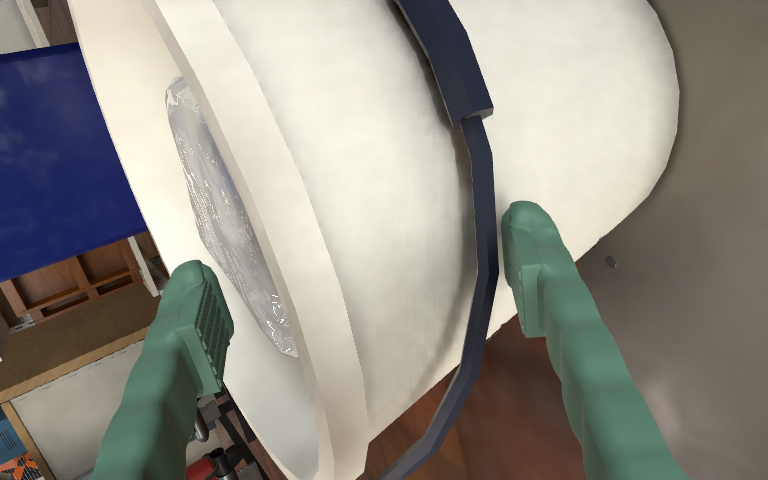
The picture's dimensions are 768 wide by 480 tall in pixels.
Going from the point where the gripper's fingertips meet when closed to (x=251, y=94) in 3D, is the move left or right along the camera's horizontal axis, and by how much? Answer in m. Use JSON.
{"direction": "left", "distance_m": 0.026}

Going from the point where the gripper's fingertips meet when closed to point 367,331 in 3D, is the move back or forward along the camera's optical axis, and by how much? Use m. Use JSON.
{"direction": "back", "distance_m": 0.021}

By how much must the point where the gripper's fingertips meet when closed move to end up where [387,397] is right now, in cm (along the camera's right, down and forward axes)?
(0.9, 4.6, 0.3)

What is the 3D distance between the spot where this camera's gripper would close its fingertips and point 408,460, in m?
0.081

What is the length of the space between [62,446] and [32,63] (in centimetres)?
219.7

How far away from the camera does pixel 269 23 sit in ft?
0.481

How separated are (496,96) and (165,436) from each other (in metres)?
0.157

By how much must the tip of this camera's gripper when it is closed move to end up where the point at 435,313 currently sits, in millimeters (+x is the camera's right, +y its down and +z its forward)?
(26, 15, 2)

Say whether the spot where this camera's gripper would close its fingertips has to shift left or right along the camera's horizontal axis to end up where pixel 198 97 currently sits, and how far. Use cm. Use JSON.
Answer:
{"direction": "left", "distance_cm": 4.0}

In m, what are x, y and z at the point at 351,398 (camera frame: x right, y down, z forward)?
(-0.010, 0.048, 0.148)

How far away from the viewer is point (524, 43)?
0.672ft

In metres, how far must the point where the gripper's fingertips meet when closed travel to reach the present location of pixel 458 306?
0.041

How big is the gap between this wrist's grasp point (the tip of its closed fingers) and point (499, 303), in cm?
7.1

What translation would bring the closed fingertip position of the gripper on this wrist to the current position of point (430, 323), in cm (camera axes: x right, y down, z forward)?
(2.5, 1.9, 0.2)

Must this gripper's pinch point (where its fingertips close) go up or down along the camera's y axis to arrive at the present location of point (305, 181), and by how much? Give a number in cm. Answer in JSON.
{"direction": "up", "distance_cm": 2.8}

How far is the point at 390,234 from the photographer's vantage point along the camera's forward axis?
0.507 feet

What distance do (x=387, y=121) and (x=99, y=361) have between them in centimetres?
254.7

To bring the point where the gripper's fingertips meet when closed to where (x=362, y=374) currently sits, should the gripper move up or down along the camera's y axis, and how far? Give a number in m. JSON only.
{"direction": "down", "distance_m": 0.029}

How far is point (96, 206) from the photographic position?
2.411 feet

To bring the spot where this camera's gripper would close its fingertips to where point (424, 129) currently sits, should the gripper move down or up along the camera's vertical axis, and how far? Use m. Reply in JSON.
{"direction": "up", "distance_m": 0.049}
